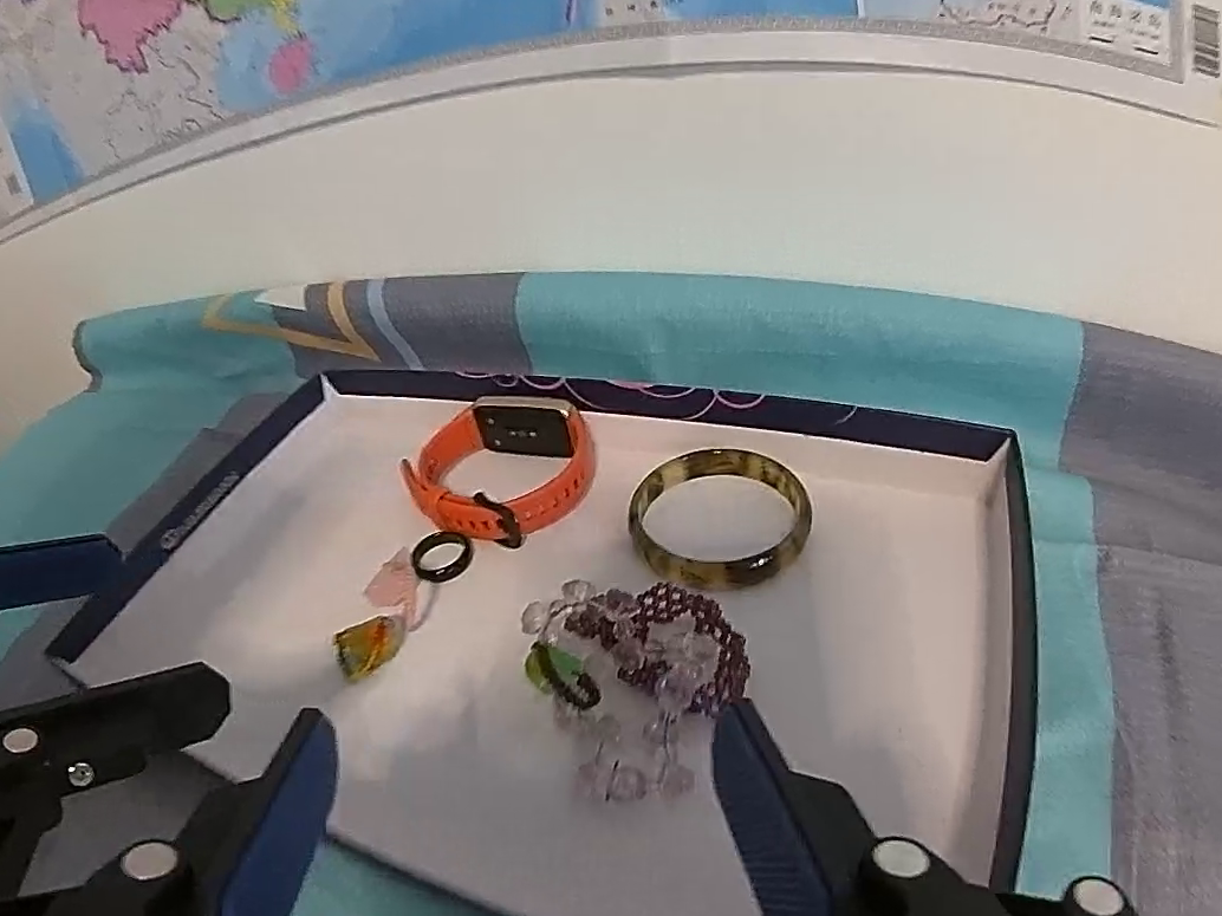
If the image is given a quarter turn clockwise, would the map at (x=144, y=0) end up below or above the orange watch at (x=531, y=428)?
above
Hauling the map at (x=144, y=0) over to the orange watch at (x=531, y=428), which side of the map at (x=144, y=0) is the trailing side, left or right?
left
